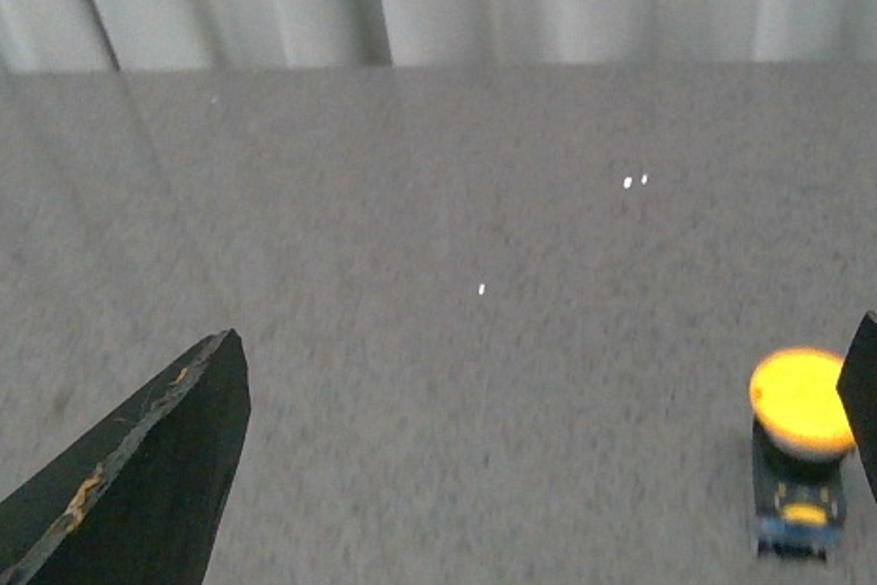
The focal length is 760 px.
Input: In the wrist view, how should the gripper be shifted to sit in line with the yellow button near (x=793, y=385)? Roughly is fine.
Output: Right by 10cm and down by 11cm
Input: How much approach distance remains between the fingertips and the yellow button near (x=793, y=385)? Roughly is fine.
Output: 10cm
